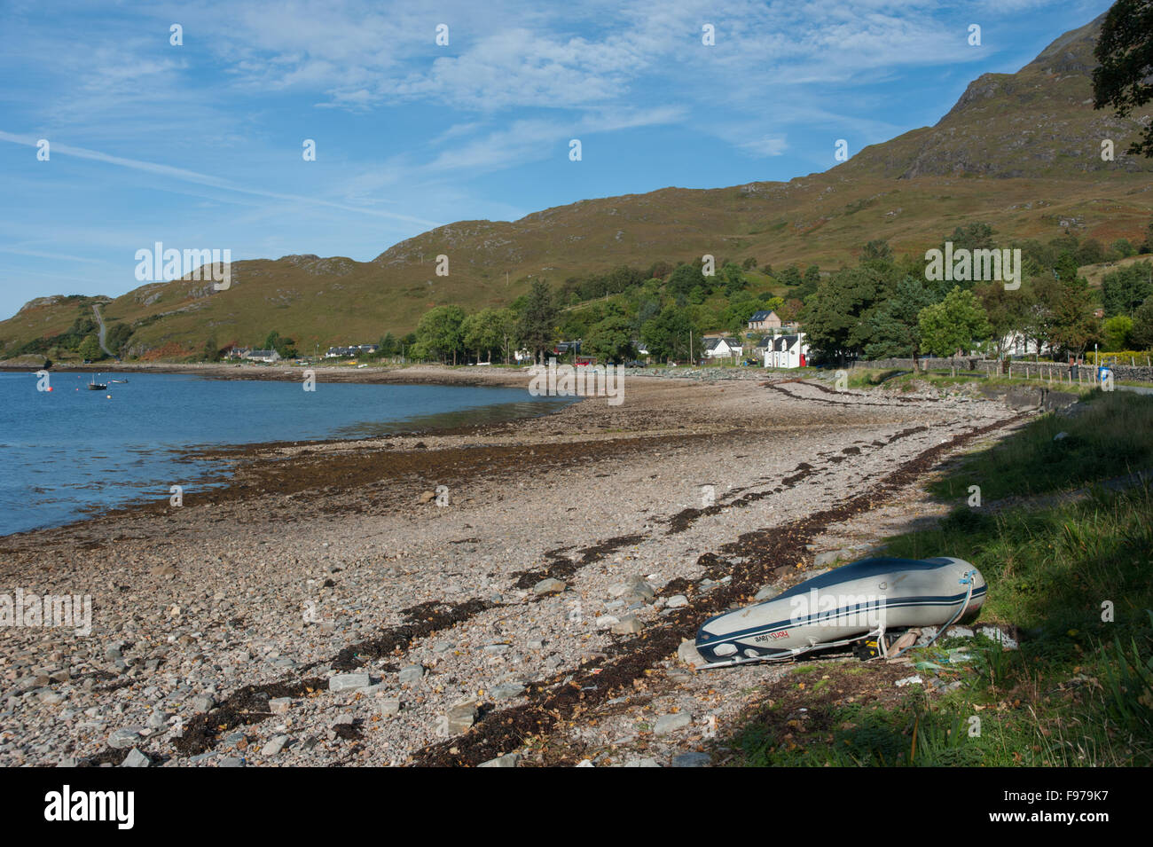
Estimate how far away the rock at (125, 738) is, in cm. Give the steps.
Edge pixels: (107, 739), (142, 730)
Physical size ≈ 39.9 cm
Size in the image = √((142 − 107)² + (739 − 730)²) = 36 px
Focal length ≈ 690 px
Distance = focal length × physical size / size in the image = 690 × 39.9 / 36 = 764.8 cm
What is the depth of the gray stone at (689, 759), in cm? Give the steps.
Edge pixels: (671, 760), (711, 759)
Physical size ≈ 34.7 cm
Size in the image = √((711 − 671)² + (760 − 759)²) = 40 px
Distance = focal length × physical size / size in the image = 690 × 34.7 / 40 = 598.6 cm
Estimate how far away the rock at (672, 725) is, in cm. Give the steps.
Edge pixels: (653, 727), (692, 719)
Physical size ≈ 39.0 cm
Size in the image = √((692 − 653)² + (727 − 719)²) = 40 px
Distance = focal length × physical size / size in the image = 690 × 39.0 / 40 = 672.8 cm
